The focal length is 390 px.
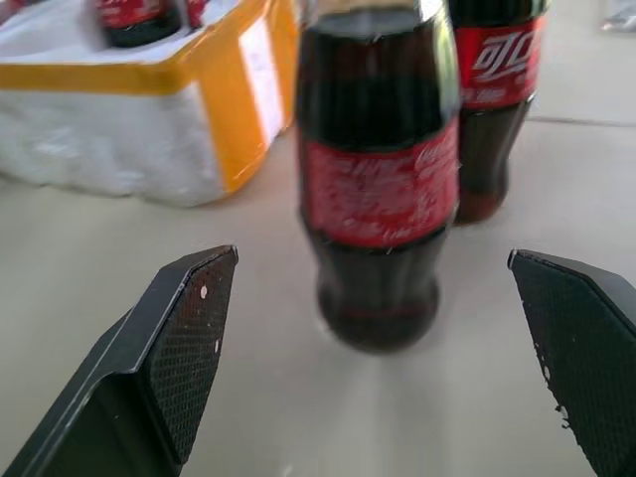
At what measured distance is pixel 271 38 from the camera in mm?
268

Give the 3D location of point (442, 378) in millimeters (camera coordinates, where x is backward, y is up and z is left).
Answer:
(-170, -62, -56)

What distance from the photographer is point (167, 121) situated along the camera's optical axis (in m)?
0.201

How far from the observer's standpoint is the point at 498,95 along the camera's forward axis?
0.554 feet

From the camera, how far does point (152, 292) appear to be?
70 millimetres

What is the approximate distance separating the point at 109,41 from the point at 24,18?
0.077m

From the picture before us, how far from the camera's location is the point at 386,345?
178 millimetres

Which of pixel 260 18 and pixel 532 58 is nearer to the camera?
pixel 532 58

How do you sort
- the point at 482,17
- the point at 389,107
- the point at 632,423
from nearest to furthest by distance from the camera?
1. the point at 632,423
2. the point at 389,107
3. the point at 482,17

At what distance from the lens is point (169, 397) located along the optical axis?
63 mm

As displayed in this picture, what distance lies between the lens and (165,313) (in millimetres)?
65

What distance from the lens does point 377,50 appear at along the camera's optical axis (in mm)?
91

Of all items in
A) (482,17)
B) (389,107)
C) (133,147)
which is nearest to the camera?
(389,107)

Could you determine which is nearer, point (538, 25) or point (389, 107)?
point (389, 107)

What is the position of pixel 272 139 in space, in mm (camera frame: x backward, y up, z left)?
(-292, 73, 30)

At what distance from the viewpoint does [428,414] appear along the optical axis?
16.0 centimetres

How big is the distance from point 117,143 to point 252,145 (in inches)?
3.32

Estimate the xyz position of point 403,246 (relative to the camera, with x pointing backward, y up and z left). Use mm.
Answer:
(-124, -3, -29)

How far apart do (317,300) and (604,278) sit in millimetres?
142

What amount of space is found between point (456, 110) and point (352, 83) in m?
0.036

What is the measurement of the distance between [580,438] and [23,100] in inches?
10.90

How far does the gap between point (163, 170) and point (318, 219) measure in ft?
0.460

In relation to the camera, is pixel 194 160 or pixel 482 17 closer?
pixel 482 17
